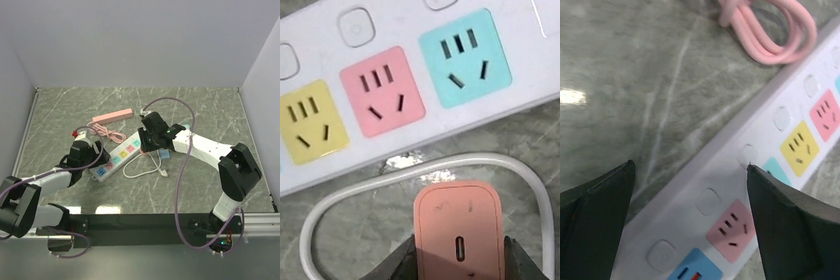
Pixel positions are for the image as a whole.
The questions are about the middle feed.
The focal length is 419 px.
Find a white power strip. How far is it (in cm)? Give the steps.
Location: (368, 93)
Opposite edges: (322, 0), (380, 161)
Size in the image = √((380 − 322)² + (161 − 0)²) = 171 px
True size ≈ 7.7 cm
Distance = focal length × true size ÷ size in the image = 419 × 7.7 ÷ 171 = 18.9 cm
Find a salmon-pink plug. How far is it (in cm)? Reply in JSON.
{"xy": [458, 229], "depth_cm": 12.9}
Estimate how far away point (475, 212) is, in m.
0.129
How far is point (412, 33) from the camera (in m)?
0.183
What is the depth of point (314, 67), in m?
0.196
